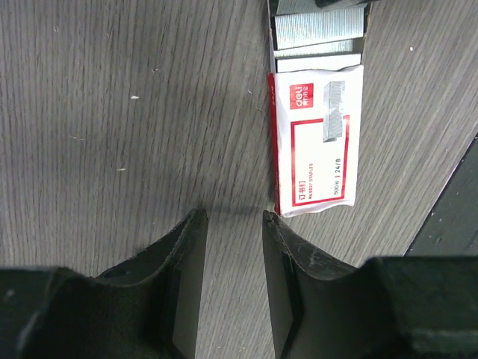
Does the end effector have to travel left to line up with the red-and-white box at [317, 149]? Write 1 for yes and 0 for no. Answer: 0
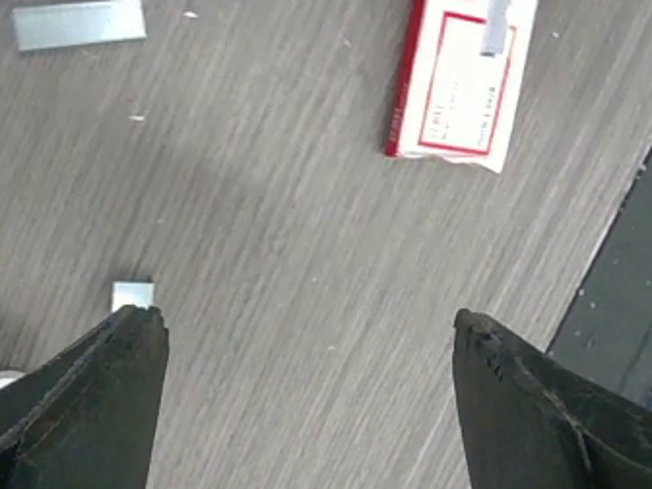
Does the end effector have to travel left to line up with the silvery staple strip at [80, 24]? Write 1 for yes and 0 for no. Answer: 1
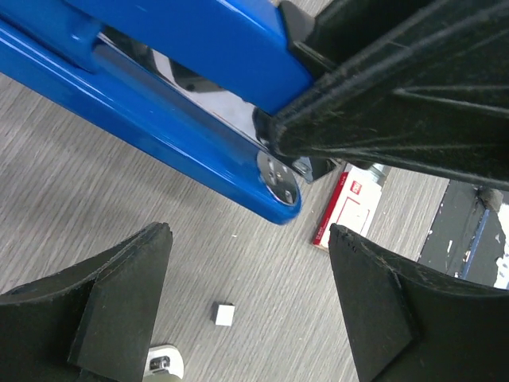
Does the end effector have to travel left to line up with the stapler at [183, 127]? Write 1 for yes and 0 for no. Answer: 1
